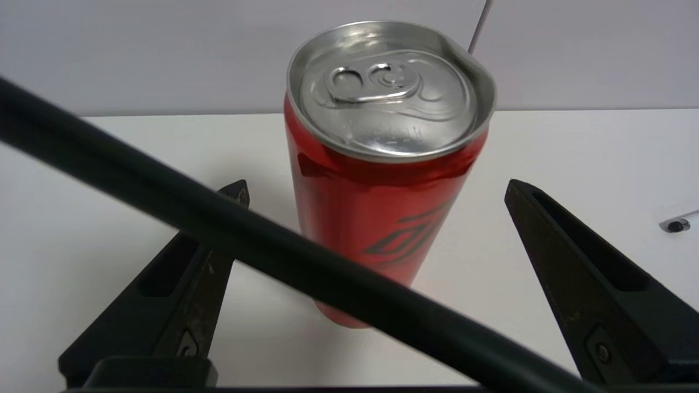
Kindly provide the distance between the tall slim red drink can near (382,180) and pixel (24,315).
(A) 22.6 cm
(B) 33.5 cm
A
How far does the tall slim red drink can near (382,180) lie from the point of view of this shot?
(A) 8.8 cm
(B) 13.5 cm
A
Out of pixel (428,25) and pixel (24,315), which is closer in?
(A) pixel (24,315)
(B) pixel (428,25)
A
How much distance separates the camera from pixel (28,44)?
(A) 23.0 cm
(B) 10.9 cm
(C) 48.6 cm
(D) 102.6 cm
A
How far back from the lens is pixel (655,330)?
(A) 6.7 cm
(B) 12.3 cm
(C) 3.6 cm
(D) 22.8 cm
A
